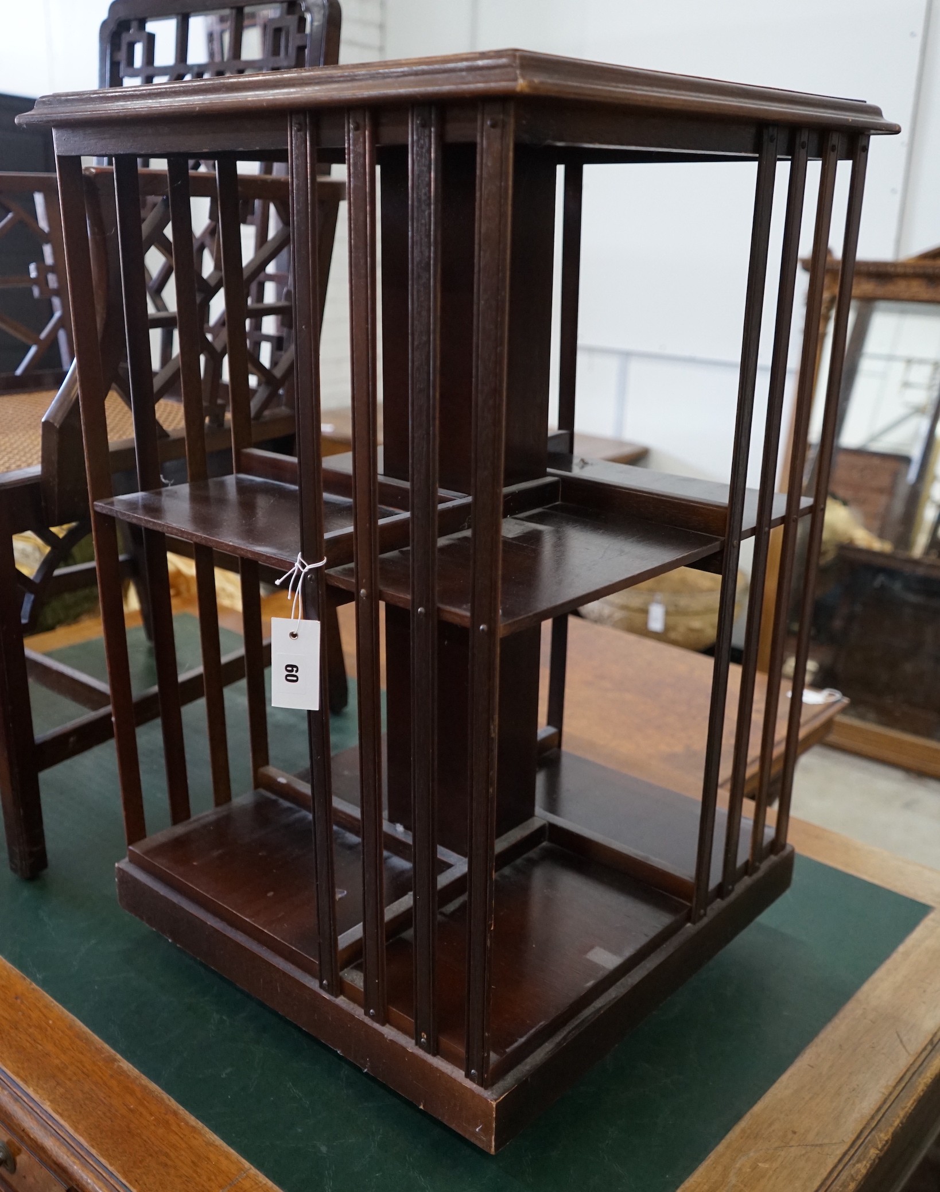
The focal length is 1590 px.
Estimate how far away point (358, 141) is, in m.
1.003
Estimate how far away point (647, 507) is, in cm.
126.4
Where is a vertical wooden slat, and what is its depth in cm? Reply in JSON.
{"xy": [488, 552], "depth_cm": 100.1}
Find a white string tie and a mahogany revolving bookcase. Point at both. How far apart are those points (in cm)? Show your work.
White string tie: pixel (296, 582), depth ≈ 114.6 cm
Mahogany revolving bookcase: pixel (459, 559), depth ≈ 113.6 cm
Difference in the image plane ≈ 11.8 cm
Depth difference = 114.6 - 113.6 = 1.0 cm
Distance = √(difference in the image plane² + depth difference²) = √(11.8² + 1.0²) = 11.8 cm
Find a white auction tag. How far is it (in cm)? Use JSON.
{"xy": [294, 664], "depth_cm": 111.9}
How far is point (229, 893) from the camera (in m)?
1.294
